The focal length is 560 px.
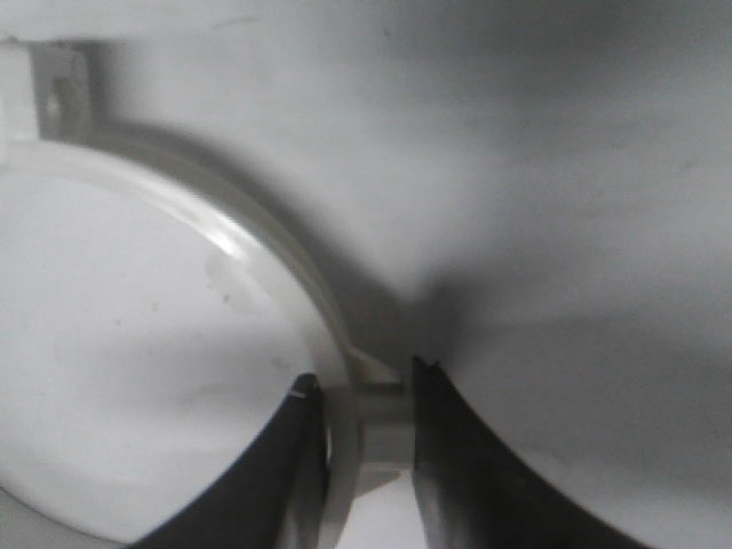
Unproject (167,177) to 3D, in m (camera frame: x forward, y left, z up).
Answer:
(0.101, 0.035, 0.015)

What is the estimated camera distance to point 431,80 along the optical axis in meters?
0.114

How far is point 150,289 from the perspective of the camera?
0.134 meters

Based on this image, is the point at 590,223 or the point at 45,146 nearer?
the point at 45,146

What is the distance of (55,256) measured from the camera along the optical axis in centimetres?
13.3

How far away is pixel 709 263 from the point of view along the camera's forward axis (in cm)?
12.1

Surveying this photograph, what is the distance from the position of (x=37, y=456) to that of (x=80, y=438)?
14 mm

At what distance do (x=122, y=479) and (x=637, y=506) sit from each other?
0.133 meters

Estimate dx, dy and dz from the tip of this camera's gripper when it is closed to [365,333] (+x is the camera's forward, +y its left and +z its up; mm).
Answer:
(15, 2, 15)

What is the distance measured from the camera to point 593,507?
0.143 meters

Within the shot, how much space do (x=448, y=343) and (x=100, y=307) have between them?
0.276 feet

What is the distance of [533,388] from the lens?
0.438ft

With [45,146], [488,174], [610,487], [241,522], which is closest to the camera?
[241,522]

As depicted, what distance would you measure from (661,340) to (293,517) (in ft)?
0.310

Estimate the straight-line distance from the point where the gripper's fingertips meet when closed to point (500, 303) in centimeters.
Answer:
3.8

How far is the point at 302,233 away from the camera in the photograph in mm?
126

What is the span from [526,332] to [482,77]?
0.057 meters

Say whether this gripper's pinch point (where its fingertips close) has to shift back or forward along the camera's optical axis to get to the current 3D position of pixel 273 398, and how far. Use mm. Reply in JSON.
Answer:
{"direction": "forward", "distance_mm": 24}

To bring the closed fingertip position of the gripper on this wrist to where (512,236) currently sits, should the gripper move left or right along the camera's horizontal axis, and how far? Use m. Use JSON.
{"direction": "right", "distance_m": 0.030}

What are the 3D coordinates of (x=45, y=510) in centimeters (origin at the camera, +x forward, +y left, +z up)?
(15.7, 8.8, -6.9)

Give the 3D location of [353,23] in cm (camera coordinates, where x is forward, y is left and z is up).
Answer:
(11.1, 0.2, 4.7)

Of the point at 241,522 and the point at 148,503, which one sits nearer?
the point at 241,522

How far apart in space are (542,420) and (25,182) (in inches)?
5.16

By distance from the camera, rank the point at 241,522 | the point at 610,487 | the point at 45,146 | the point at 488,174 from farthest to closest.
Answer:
1. the point at 610,487
2. the point at 488,174
3. the point at 45,146
4. the point at 241,522

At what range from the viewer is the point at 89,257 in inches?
5.23

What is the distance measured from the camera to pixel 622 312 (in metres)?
0.126

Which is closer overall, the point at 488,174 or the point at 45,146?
the point at 45,146
